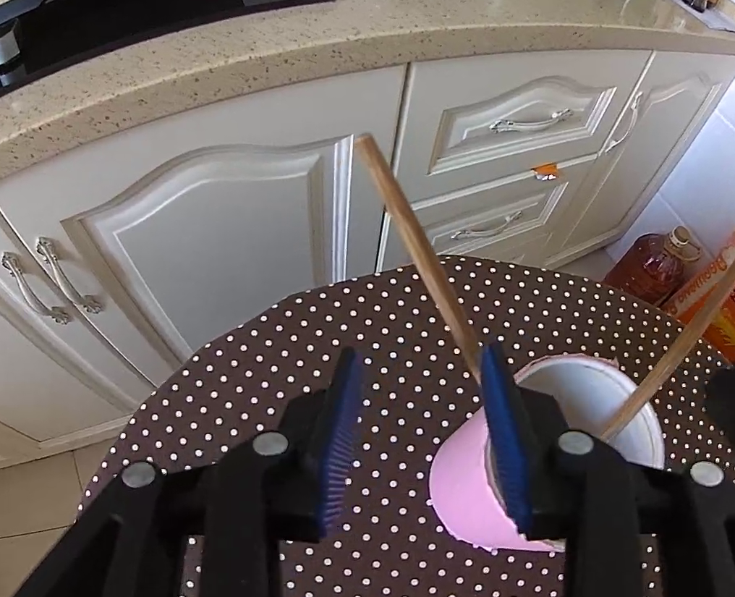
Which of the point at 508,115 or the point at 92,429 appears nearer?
the point at 508,115

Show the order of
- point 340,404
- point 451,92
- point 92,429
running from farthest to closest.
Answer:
1. point 92,429
2. point 451,92
3. point 340,404

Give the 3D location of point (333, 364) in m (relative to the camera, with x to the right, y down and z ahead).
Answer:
(-0.021, 0.040, 0.271)

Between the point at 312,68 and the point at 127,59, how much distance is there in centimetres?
15.4

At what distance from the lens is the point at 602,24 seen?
38.2 centimetres

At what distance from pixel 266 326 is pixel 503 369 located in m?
0.20

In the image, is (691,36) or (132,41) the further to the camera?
(691,36)

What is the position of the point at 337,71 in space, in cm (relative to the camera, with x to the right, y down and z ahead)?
(-2.8, -18.1, 32.6)

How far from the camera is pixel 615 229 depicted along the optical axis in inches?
41.05

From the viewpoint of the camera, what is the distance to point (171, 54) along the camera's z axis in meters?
0.28

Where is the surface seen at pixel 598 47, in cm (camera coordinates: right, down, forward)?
(26.7, -29.1, 41.0)

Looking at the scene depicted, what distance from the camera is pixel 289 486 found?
76 millimetres

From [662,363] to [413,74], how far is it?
331 millimetres

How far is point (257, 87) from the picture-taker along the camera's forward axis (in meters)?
0.31

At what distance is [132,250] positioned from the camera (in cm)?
41.4

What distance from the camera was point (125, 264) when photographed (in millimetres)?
424

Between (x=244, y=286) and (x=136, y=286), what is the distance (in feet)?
0.47

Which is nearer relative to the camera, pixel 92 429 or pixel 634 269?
pixel 92 429

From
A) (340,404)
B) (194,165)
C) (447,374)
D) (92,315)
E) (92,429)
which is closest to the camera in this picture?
(340,404)

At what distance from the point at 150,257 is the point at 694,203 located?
1097 millimetres

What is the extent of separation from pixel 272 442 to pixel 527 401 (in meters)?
0.06

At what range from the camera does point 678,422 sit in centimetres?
25.7

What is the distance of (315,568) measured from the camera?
21.1cm
